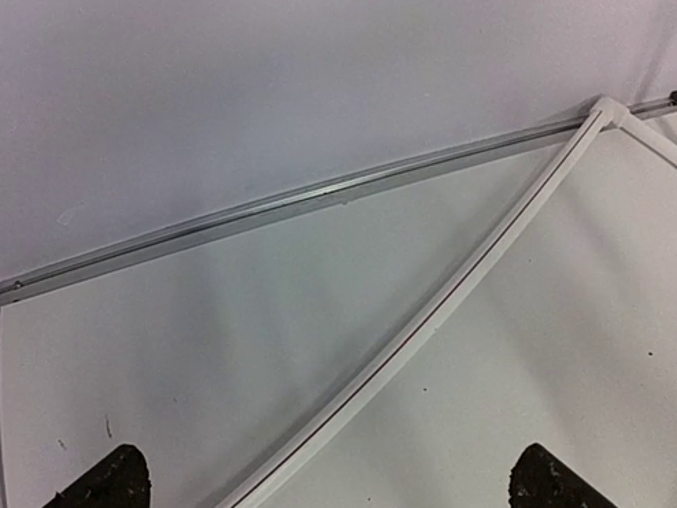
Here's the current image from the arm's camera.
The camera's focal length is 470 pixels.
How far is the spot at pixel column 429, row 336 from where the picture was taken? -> ~46.3 cm
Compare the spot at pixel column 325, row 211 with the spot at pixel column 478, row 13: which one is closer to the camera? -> the spot at pixel column 478, row 13
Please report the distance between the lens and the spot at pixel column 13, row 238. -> ~49.0 cm
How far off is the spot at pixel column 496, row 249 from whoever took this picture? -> ~49.8 cm
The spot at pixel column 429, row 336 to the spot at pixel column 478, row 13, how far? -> ~34.2 cm
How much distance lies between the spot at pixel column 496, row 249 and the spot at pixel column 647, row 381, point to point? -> ~22.8 cm
